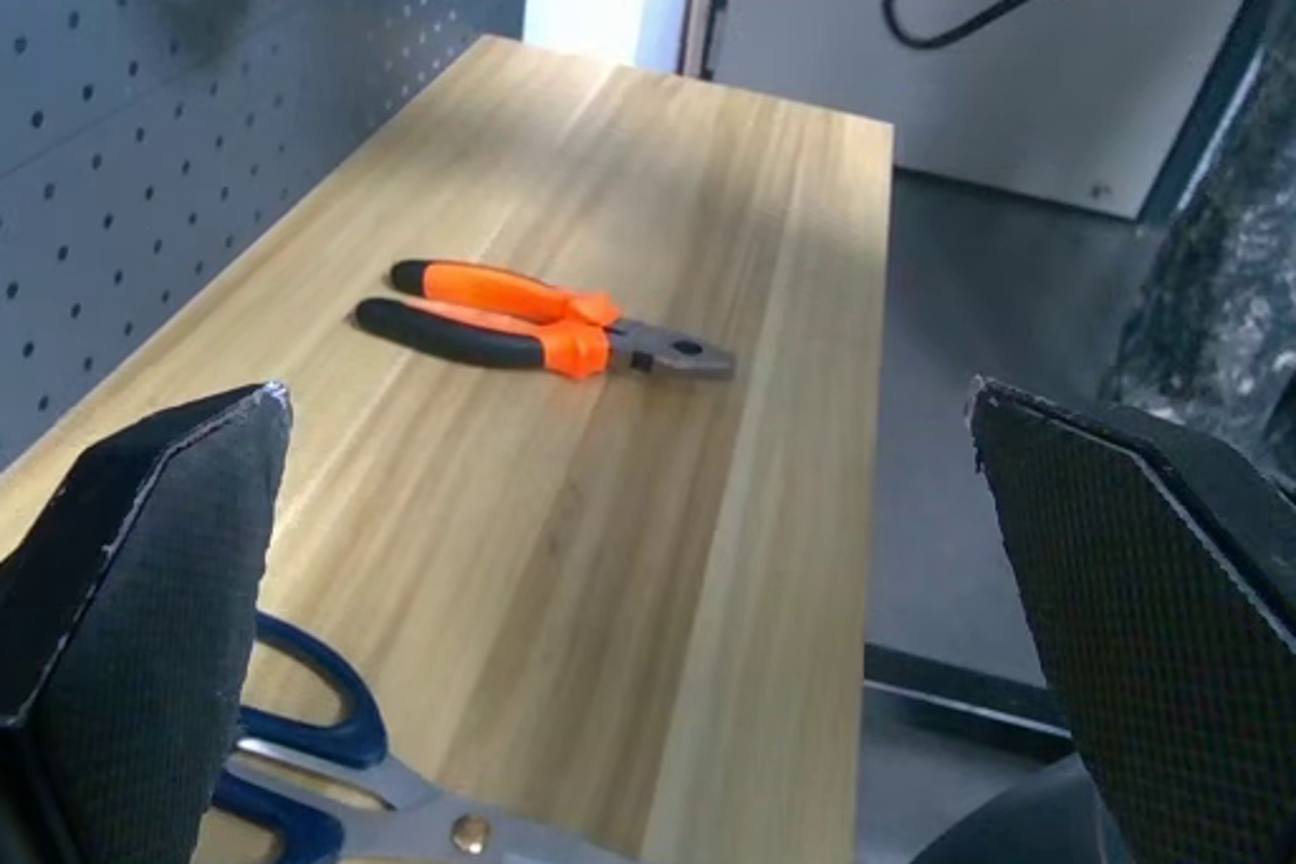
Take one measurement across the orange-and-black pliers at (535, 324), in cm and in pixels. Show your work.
Physical size ≈ 15.3 cm
Edges: (376, 298), (733, 357)
Size in pixels = sqrt((733 - 376)^2 + (357 - 298)^2) = 362 px
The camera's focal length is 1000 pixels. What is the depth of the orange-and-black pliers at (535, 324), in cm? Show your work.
Distance = focal length * physical size / size in pixels = 1000 * 15.3 / 362 = 42.3 cm
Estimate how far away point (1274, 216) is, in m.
1.054
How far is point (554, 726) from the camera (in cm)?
29.6
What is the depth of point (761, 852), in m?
0.269
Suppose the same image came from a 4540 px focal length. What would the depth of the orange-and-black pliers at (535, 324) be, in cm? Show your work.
Distance = focal length * physical size / size in pixels = 4540 * 15.3 / 362 = 191.9 cm
